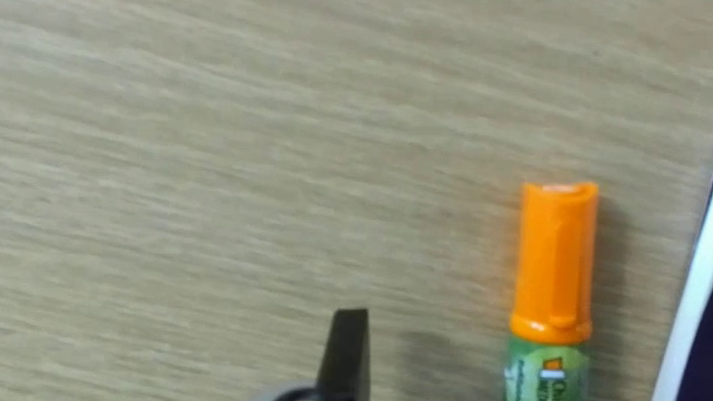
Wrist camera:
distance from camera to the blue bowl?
This image doesn't seem to have a blue bowl in it.

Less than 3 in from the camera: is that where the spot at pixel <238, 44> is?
no

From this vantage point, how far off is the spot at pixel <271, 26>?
It's 6.3 in away.

